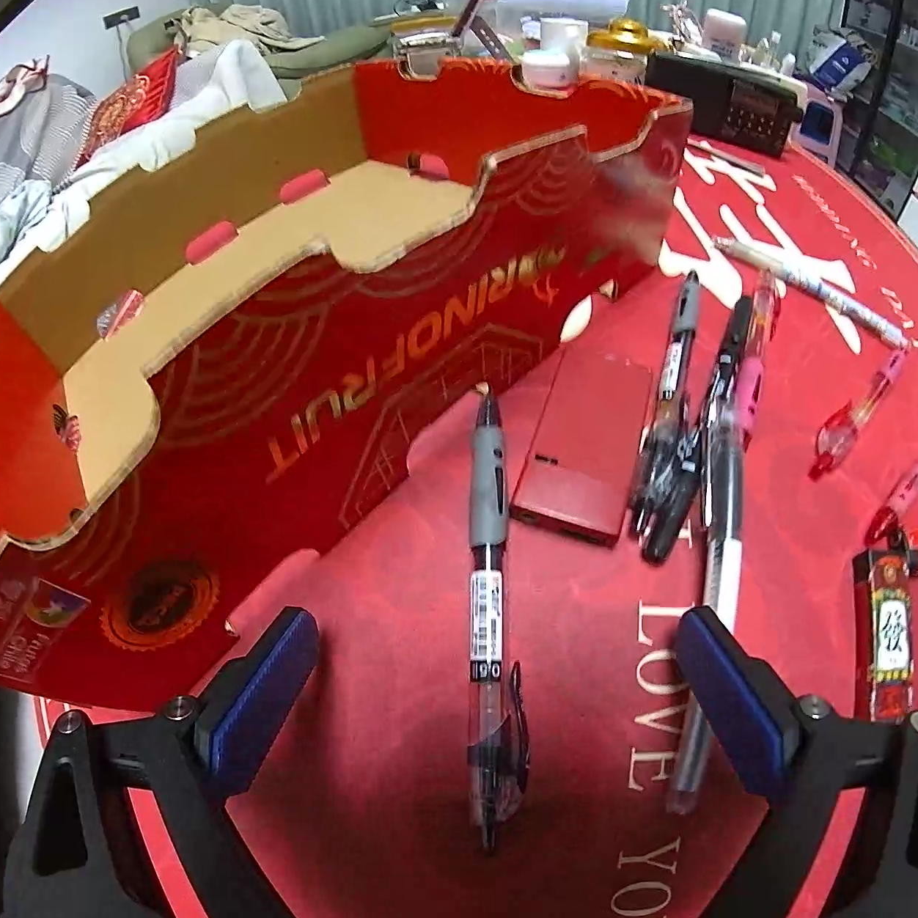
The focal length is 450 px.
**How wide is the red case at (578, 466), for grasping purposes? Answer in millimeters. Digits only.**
33

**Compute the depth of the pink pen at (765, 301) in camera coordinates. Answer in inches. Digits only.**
7.0

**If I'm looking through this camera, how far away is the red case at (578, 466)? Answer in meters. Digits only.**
0.135

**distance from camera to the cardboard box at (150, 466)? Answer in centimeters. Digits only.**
6.3

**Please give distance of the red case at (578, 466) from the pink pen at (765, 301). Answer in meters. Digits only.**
0.142

